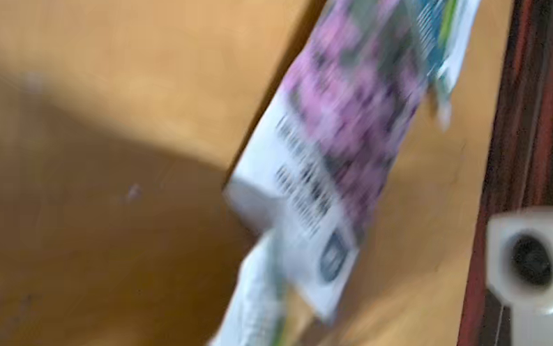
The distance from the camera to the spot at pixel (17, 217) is 9.6cm.
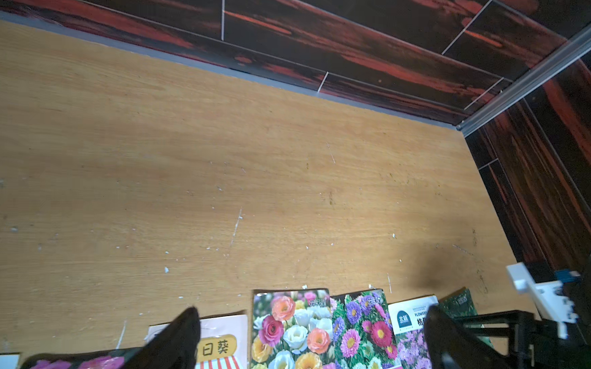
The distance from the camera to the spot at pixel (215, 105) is 43.6cm.
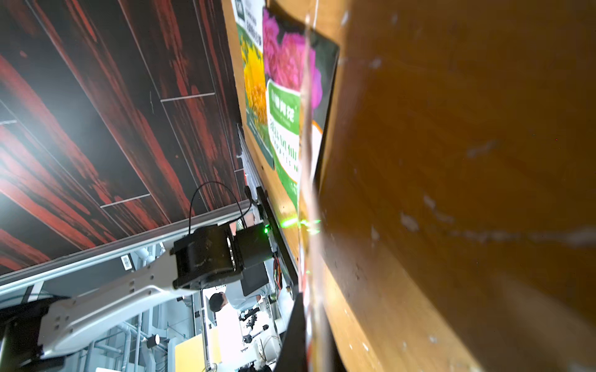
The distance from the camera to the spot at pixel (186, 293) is 30.8cm.
